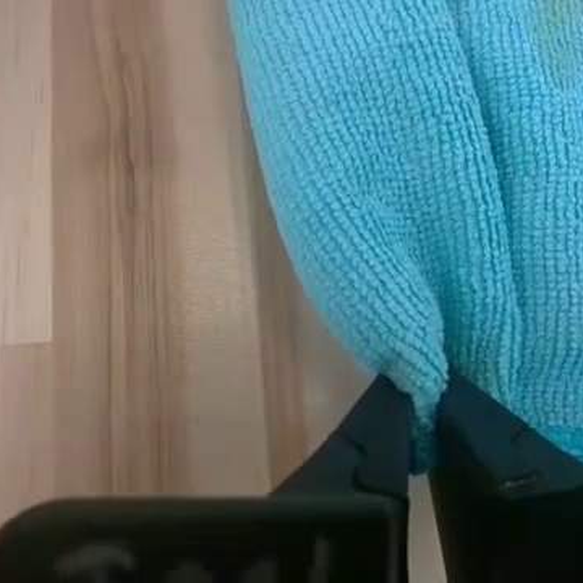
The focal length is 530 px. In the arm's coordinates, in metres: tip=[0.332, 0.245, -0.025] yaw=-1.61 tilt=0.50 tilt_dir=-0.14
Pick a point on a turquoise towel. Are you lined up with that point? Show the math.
Turquoise towel: at (519, 115)
Going straight down, the gripper lands at: (399, 382)
Gap right in the image ~ 0.030 m
Gap up in the image ~ 0.062 m
Image right, in the arm's axes = (cos(yaw), sin(yaw)) = (cos(-1.61), sin(-1.61)) = (-0.039, -0.999)
Image up, in the arm's axes = (-sin(yaw), cos(yaw)) = (0.999, -0.039)
Move = gap right * image right + gap up * image up = 0.030 * (-0.039, -0.999) + 0.062 * (0.999, -0.039) = (0.061, -0.032) m
New position = tip + move = (0.332, 0.245) + (0.061, -0.032) = (0.393, 0.213) m
Length of the move = sqrt(0.061**2 + (-0.032)**2) = 0.069 m
Lined up (within 0.02 m)? 0.069 >= 0.02, so no
